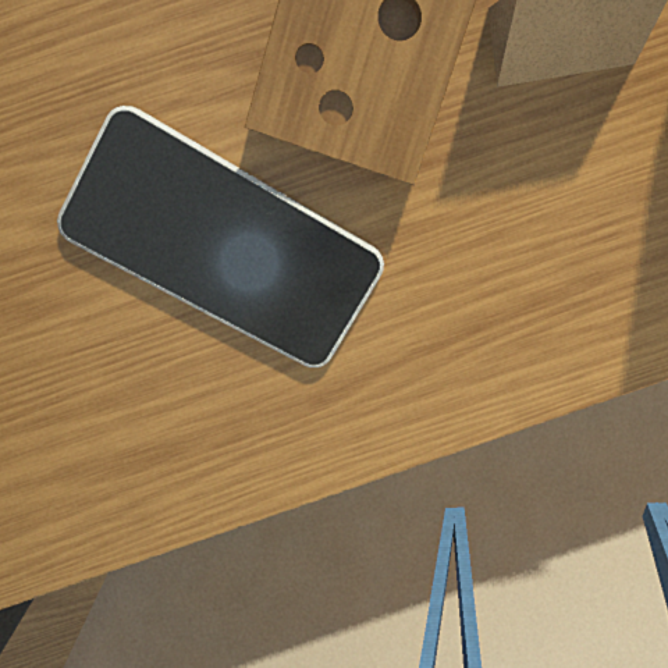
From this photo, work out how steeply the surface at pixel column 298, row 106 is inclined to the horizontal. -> 0 deg
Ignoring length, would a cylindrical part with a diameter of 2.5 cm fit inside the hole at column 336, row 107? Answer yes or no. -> no
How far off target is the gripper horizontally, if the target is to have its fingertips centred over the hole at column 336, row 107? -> 7.7 cm
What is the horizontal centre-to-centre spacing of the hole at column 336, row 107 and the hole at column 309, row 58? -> 2.4 cm
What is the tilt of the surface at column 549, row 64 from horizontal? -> 58 deg
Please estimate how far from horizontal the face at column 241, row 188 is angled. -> 0 deg
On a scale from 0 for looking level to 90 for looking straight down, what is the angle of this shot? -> 74 deg
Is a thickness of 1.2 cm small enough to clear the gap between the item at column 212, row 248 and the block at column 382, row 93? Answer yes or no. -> yes
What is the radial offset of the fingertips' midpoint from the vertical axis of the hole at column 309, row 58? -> 10.1 cm
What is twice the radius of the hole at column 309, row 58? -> 1.3 cm
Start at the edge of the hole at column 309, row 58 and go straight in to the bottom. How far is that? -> 0.6 cm
